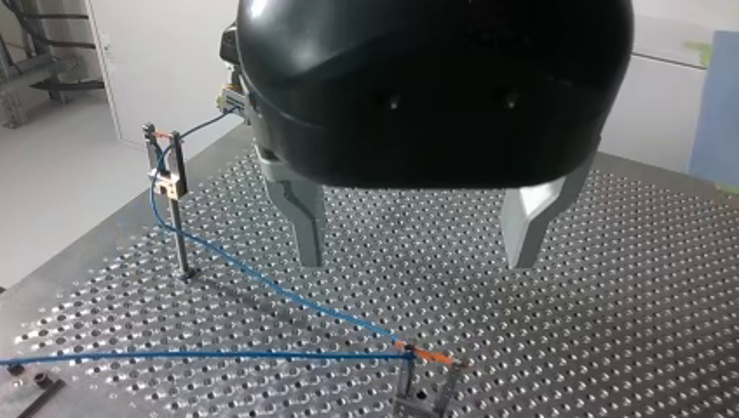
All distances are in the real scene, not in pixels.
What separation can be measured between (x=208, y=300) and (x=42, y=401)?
0.519 ft

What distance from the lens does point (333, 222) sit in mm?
644

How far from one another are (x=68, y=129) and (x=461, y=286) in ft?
6.511

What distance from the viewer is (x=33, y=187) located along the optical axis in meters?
1.760

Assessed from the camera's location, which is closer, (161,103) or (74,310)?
(74,310)

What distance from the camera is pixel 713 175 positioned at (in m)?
1.020

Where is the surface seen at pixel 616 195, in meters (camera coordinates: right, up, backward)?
(0.343, 0.035, -0.755)

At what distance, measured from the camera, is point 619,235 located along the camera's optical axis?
0.679 m

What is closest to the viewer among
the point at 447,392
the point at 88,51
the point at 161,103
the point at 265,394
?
the point at 447,392

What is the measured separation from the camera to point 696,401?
48.9 cm

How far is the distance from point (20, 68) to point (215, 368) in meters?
2.021

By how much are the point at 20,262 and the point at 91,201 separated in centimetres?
30.3

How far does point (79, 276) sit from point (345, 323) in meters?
0.273

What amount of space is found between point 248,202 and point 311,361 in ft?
0.827

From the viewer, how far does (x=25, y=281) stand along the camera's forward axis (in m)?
0.523

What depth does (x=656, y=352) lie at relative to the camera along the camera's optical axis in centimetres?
53.1

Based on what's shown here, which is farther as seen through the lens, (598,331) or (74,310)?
(598,331)

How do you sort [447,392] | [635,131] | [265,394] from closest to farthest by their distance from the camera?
[447,392] → [265,394] → [635,131]

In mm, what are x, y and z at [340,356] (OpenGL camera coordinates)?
(-30, -121, -473)

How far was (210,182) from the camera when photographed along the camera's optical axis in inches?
27.03

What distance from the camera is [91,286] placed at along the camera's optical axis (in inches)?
20.73

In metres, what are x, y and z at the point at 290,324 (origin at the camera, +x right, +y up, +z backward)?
(-0.081, -0.101, -0.513)

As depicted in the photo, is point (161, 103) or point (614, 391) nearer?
point (614, 391)
